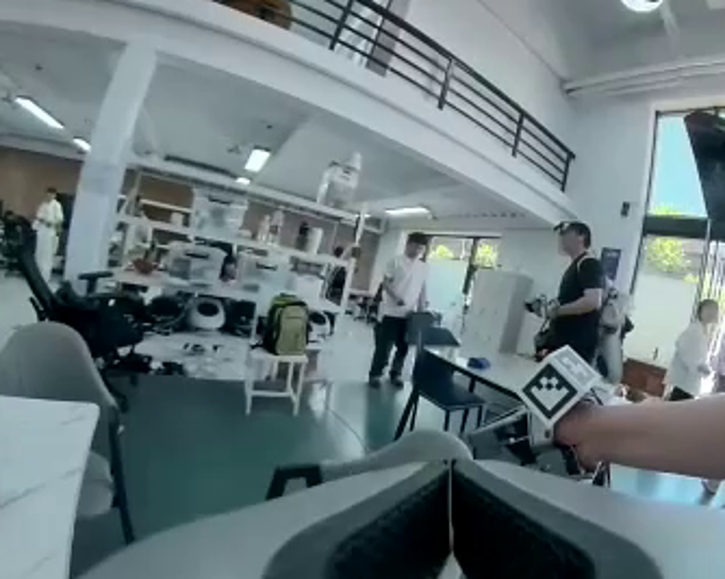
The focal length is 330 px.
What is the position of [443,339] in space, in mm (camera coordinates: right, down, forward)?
(586, 367, 2325)

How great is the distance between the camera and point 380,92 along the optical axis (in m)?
2.74

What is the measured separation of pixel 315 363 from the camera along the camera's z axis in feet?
11.03

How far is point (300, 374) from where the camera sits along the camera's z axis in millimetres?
2381

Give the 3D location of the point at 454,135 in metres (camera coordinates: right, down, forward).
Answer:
(0.896, -1.615, 3.138)

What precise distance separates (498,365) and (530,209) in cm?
286.0

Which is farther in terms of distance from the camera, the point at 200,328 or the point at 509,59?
the point at 509,59

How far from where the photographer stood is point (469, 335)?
546.9cm

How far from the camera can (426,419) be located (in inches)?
101.03

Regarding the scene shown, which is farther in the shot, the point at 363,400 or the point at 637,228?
the point at 637,228

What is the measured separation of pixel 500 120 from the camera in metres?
3.72

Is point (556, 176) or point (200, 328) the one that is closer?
point (200, 328)

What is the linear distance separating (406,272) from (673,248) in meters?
3.67

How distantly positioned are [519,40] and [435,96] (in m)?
2.09

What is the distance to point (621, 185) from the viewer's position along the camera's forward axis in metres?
3.69

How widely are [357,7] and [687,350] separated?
4805 millimetres

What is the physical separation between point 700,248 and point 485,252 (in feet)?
11.90

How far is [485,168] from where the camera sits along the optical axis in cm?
342.0

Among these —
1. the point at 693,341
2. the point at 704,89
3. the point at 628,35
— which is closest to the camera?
the point at 693,341

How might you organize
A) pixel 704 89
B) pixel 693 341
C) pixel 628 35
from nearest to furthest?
pixel 693 341
pixel 704 89
pixel 628 35

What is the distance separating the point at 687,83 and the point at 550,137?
2.26 metres

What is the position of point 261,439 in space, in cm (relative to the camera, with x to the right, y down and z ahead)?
(-66.1, 92.5, 198.2)

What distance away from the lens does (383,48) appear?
2.94 meters
